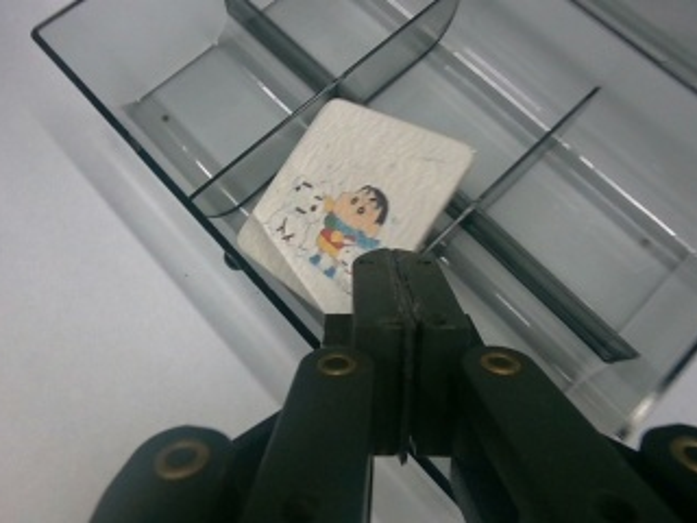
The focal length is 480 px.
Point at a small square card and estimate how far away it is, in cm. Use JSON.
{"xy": [369, 179], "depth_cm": 13.3}
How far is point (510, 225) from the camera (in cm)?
16.2
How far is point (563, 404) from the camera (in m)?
0.061
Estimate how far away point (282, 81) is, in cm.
17.8
